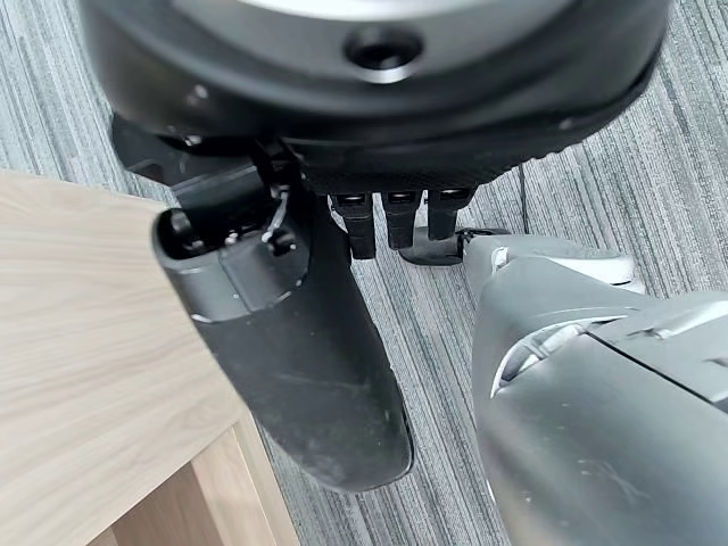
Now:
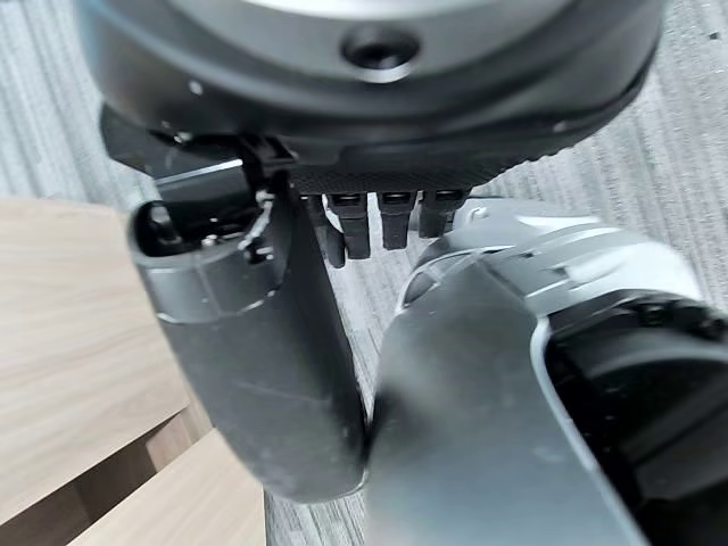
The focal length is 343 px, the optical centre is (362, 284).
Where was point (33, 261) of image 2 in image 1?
[90, 255]
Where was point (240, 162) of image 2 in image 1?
moved
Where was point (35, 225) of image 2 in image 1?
[90, 218]
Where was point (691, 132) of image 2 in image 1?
out of view
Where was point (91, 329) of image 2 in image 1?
[149, 332]
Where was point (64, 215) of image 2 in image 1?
[115, 209]
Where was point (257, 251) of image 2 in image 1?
moved
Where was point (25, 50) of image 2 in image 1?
[62, 38]
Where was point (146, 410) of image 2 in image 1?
[204, 421]
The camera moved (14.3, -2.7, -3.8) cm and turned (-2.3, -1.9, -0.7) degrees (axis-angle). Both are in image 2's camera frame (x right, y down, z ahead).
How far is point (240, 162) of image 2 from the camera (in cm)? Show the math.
Same point in image 1: it moved, so can't triangulate
Estimated depth ≈ 5.6 cm
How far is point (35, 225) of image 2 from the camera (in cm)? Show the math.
Same point in image 1: (90, 218)
Lens distortion: small
With the camera's turn undone = (90, 218) rotated by (2.3, 1.9, 0.7) degrees = (107, 202)
Disparity in x = 107 - 35 = 72 px
Pixels from centre = 107 - 362 = -255 px
Depth = (focal length * move right - pixels from centre * move ahead) / disparity = (343 * 14.3 - (-255) * (-3.8)) / 72 = (4904.9 - 969) / 72 = 3935.9 / 72 = 54.7 cm
